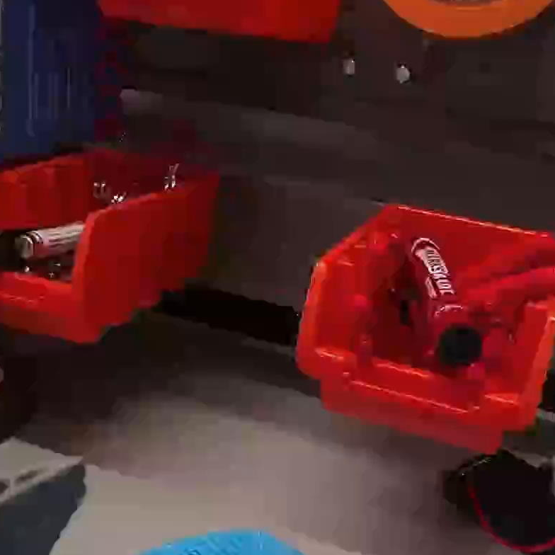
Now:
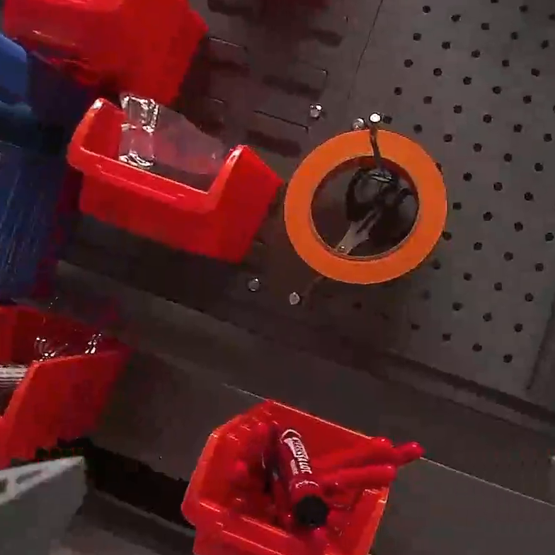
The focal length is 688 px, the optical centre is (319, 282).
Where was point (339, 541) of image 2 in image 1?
[503, 374]
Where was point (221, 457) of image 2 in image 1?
[334, 291]
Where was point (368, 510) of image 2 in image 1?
[536, 328]
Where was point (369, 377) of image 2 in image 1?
[513, 157]
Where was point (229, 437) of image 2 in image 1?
[342, 264]
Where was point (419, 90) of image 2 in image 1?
out of view
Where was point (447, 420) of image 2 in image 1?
out of view
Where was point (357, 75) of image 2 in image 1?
out of view
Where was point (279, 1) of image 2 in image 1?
out of view
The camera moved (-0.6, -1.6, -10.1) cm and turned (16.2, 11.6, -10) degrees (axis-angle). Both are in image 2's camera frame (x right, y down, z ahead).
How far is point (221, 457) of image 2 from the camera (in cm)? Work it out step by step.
Same point in image 1: (334, 291)
Lens distortion: small
Without the rotation = (334, 291) rotated by (-16.2, -11.6, 10) degrees = (171, 483)
Parallax in x = 171 - 221 = -50 px
Pixels from centre = 171 - 319 = -148 px
Depth = (focal length · move right - pixels from centre · move ahead) / parallax = (688 · (-0.6) - (-148) · (-10.1)) / (-50) = (-412.8 - 1494.8) / (-50) = -1907.6 / (-50) = 38.2 cm
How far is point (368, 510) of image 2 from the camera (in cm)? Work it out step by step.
Same point in image 1: (536, 328)
Lens distortion: small
Without the rotation = (536, 328) rotated by (-16.2, -11.6, 10) degrees = (371, 553)
Parallax in y = 553 - 510 = 43 px
Pixels from centre = 553 - 282 = 271 px
Depth = (focal length · move down - pixels from centre · move ahead) / parallax = (688 · (-1.6) - 271 · (-10.1)) / 43 = (-1100.8 - (-2737.1)) / 43 = 1636.3 / 43 = 38.1 cm
